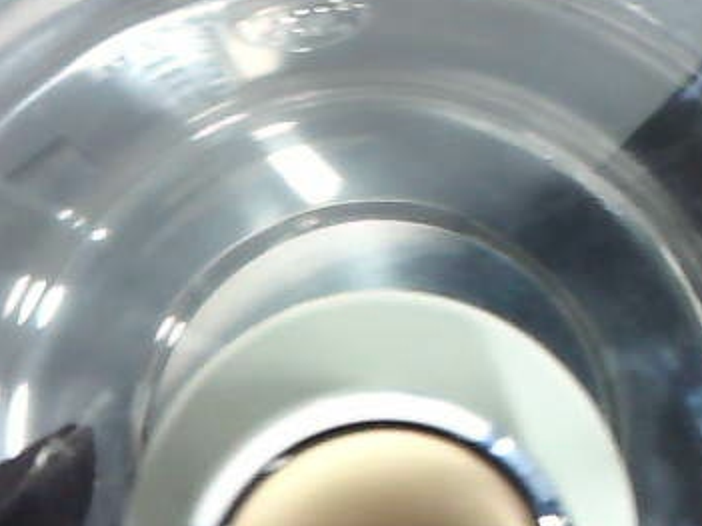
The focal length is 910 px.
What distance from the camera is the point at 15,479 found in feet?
0.323

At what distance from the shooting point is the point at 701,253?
0.220m

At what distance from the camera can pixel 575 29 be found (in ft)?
0.588

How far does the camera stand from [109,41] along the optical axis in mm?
177

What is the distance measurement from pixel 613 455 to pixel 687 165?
9.0 cm

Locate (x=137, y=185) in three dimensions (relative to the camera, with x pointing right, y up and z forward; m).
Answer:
(-0.048, 0.018, 0.209)

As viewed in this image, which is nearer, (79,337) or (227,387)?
(227,387)

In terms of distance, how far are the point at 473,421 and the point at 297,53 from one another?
108mm

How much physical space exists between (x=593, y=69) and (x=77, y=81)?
0.104 meters

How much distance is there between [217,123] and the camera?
0.662ft

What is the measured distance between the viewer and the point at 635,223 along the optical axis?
23.6 centimetres

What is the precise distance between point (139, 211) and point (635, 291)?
0.433 ft

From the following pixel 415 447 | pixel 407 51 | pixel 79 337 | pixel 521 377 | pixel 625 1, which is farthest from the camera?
pixel 79 337

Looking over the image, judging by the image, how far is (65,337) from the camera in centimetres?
22.4

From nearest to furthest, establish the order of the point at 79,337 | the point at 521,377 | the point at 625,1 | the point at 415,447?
1. the point at 415,447
2. the point at 521,377
3. the point at 625,1
4. the point at 79,337

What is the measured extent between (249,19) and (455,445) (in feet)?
0.358

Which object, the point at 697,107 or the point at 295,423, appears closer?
the point at 295,423

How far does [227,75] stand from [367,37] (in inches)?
1.19

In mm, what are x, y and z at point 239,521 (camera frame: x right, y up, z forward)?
(-12, -29, 104)

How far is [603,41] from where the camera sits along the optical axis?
0.179m

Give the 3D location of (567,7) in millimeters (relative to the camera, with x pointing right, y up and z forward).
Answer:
(43, 51, 175)

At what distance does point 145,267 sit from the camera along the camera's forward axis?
0.231 meters

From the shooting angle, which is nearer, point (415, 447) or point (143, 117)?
point (415, 447)
